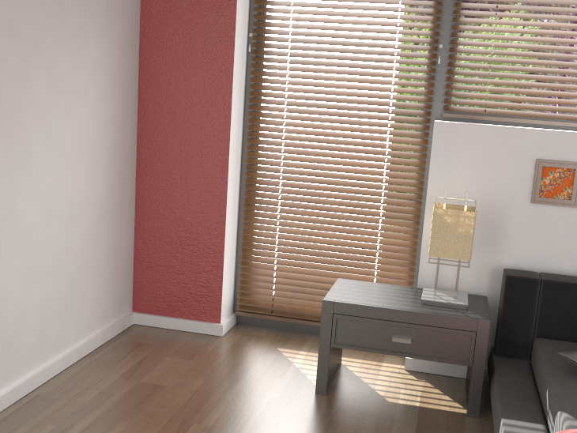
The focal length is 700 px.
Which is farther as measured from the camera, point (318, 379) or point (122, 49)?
point (122, 49)

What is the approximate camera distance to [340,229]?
3.65m

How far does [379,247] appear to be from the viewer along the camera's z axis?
3.61 meters

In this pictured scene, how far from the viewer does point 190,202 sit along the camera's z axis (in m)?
3.63

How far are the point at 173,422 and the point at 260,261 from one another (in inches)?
48.7

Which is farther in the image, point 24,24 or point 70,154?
point 70,154

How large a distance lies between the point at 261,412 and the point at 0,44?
66.6 inches

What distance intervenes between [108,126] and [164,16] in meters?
0.63

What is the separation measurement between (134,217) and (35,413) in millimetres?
1262

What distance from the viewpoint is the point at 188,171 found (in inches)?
142

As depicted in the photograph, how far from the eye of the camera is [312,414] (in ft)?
9.31

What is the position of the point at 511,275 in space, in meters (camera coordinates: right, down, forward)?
(0.98, 0.26, 3.02)

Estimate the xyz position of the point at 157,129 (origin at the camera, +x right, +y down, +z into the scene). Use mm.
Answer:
(-666, -441, 3612)

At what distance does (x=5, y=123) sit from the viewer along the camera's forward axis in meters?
2.60

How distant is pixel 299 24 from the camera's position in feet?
11.7

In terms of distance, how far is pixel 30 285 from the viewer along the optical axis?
285 centimetres

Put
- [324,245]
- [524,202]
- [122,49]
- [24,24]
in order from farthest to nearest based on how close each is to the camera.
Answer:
[324,245]
[122,49]
[524,202]
[24,24]

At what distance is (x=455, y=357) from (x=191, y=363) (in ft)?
4.03

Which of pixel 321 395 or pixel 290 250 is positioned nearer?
pixel 321 395

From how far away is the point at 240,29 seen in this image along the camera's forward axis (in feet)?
11.5

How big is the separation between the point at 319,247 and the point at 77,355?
51.3 inches

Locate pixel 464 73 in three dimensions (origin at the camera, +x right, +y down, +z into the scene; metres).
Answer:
(0.85, -0.70, 3.38)

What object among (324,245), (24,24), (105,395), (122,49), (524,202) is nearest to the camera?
(24,24)
